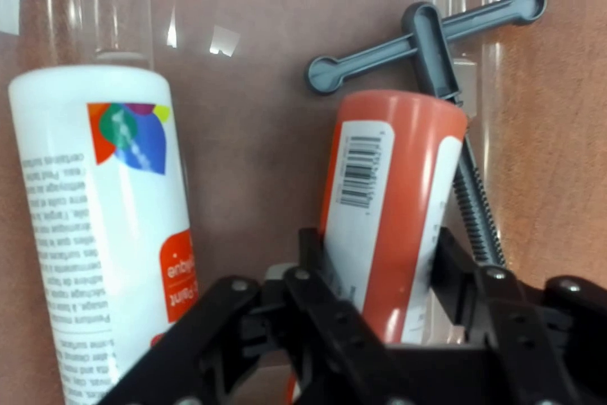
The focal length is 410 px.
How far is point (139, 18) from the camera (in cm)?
17.3
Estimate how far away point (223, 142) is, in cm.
18.3
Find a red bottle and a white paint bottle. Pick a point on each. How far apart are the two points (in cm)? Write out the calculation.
Red bottle: at (407, 168), depth ≈ 13.7 cm
White paint bottle: at (93, 225), depth ≈ 13.6 cm
Difference in the image plane ≈ 10.5 cm
Depth difference = 13.7 - 13.6 = 0.1 cm
Straight-line distance = √(difference in the image plane² + depth difference²) = √(10.5² + 0.1²) = 10.5 cm
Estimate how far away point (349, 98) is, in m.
0.149
